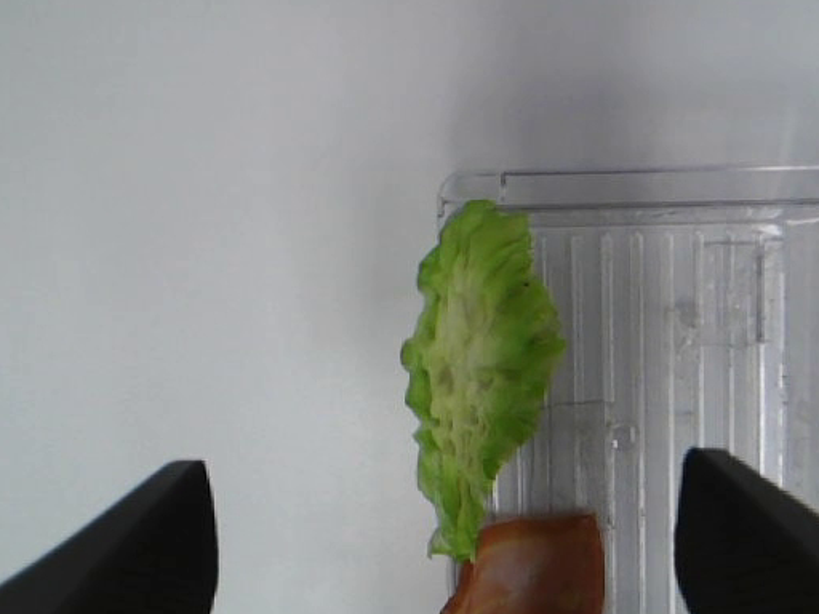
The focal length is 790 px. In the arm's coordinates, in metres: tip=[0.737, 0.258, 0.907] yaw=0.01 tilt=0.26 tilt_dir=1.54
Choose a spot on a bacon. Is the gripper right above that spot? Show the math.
Bacon: pixel (535, 578)
Spot straight below the gripper: (431, 387)
Gap right in the image ≈ 0.042 m
Gap up in the image ≈ -0.088 m
Image right, in the arm's axes = (cos(yaw), sin(yaw)) = (cos(0.01), sin(0.01)) = (1.000, 0.010)
Image up, in the arm's axes = (-sin(yaw), cos(yaw)) = (-0.010, 1.000)
Move = gap right · image right + gap up · image up = 0.042 · (1.000, 0.010) + (-0.088) · (-0.010, 1.000) = (0.043, -0.088) m
New position = tip + move = (0.737, 0.258) + (0.043, -0.088) = (0.780, 0.170) m
Distance to move = √(0.043² + (-0.088)²) = 0.098 m
Lined up (within 0.02 m)? 0.098 ≥ 0.02, so no
